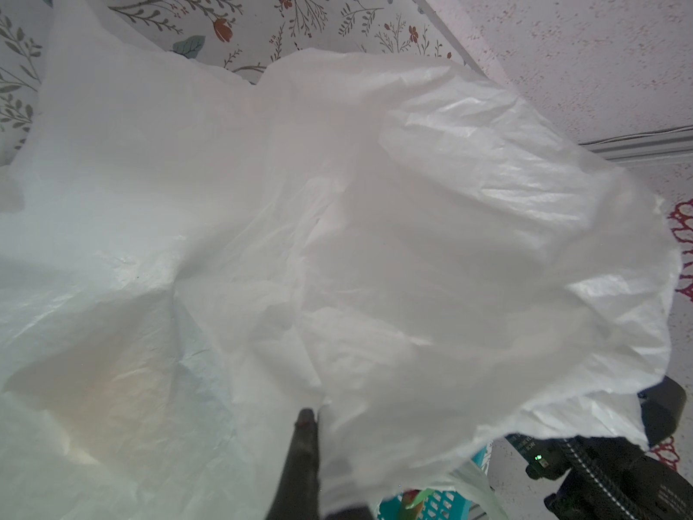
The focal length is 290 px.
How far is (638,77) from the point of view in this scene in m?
0.496

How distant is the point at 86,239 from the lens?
0.563 ft

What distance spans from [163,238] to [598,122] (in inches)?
30.75

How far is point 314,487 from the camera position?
6.2cm

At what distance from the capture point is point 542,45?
465mm

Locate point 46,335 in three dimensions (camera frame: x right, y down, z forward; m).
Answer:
(-0.182, 0.043, 0.162)

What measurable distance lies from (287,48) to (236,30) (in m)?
0.048

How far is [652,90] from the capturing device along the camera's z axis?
51.7cm

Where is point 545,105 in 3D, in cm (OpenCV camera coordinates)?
(37.9, -27.6, 58.5)

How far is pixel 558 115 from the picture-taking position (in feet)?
1.984

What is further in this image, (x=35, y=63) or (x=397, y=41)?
(x=397, y=41)

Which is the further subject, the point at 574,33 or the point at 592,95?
the point at 592,95

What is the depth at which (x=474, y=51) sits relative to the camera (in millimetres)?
475

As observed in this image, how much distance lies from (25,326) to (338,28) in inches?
13.91

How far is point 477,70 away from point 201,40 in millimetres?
437

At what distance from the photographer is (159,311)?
19.1 cm

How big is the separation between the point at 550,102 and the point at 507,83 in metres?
0.100

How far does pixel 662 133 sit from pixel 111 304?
904 mm

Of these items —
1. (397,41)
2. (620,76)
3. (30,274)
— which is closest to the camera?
(30,274)

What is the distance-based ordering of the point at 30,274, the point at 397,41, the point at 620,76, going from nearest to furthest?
the point at 30,274 < the point at 397,41 < the point at 620,76

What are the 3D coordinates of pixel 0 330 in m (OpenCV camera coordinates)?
(-0.199, 0.038, 0.151)

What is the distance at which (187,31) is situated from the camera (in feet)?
0.723

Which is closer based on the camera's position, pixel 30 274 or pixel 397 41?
pixel 30 274
